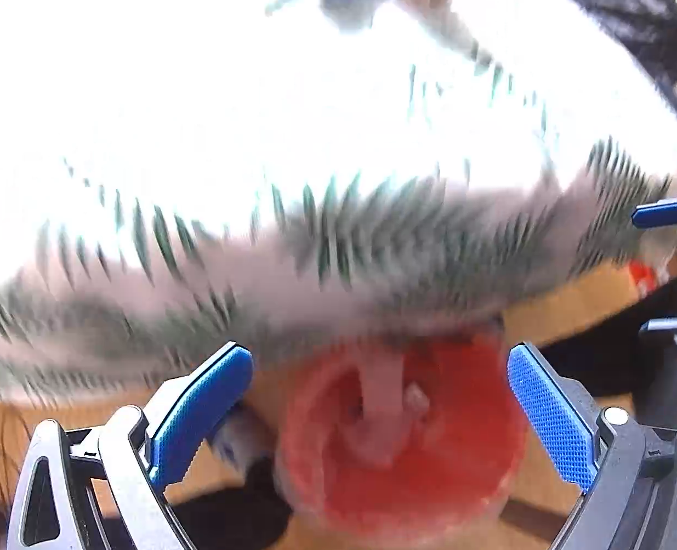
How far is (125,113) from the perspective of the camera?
0.484 feet

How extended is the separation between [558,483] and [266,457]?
0.70 m

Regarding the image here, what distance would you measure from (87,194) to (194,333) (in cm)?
10.7

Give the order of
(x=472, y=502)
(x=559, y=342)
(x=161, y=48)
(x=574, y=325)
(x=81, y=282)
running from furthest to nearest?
1. (x=574, y=325)
2. (x=559, y=342)
3. (x=472, y=502)
4. (x=161, y=48)
5. (x=81, y=282)

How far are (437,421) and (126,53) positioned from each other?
24.76 inches

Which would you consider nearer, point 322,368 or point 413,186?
point 413,186

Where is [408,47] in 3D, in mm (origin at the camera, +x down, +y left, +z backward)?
(-160, -46, -195)

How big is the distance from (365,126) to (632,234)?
14.40 inches

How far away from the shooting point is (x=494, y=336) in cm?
40.9

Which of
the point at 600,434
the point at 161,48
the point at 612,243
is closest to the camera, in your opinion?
the point at 600,434

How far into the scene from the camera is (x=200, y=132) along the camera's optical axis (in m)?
0.15

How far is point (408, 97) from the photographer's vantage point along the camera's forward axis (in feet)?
0.56

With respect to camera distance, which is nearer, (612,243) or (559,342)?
(612,243)

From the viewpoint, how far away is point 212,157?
0.470ft

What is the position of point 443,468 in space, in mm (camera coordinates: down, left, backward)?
(314, -160, -461)

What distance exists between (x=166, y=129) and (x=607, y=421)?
210 millimetres

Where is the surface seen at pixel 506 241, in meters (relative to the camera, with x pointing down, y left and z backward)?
(-0.022, -0.112, -0.205)

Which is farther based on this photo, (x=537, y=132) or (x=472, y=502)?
(x=472, y=502)

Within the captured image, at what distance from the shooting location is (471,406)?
1.545 ft

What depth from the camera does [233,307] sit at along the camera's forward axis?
180mm

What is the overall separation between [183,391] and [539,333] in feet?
2.75

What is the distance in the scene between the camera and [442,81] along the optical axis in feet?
0.60

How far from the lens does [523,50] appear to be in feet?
0.74
